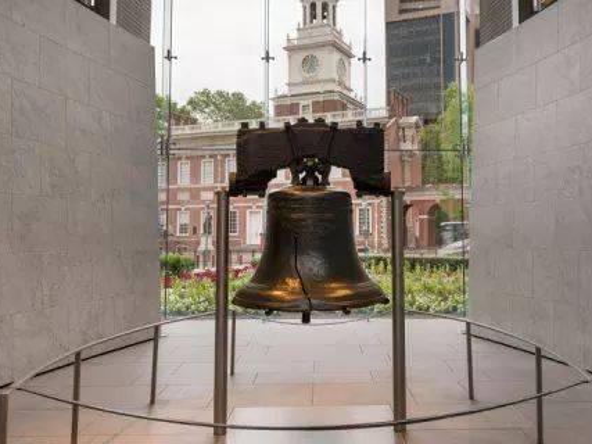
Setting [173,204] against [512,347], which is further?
[173,204]

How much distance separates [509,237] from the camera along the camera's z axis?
6837 mm

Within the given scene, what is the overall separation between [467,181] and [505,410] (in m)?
4.76

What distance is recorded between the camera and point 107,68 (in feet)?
22.8

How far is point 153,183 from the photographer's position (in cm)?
775

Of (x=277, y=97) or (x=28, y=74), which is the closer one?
(x=28, y=74)

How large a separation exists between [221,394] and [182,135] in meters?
5.93

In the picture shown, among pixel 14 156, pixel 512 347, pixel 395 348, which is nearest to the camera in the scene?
pixel 395 348

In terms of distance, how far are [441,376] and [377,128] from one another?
3409 millimetres

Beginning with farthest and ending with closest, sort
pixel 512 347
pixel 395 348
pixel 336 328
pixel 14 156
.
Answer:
1. pixel 336 328
2. pixel 512 347
3. pixel 14 156
4. pixel 395 348

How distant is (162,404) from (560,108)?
15.7 feet

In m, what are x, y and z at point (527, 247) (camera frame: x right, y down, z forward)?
(2.63, 0.29, 6.52)

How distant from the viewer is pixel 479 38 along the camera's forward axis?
817 centimetres

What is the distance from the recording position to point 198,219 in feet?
31.2

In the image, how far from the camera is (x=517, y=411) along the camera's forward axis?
428 cm

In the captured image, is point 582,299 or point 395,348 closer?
point 395,348

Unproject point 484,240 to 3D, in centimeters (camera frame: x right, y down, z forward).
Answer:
(239, 24, 731)

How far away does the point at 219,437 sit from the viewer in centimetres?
385

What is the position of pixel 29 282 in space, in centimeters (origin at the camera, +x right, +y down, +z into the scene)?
(-246, 56, 571)

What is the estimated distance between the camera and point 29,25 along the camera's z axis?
5.81m

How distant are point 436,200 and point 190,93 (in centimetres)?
411

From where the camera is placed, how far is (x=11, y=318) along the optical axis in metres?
5.48

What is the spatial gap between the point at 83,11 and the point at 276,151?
15.8 feet
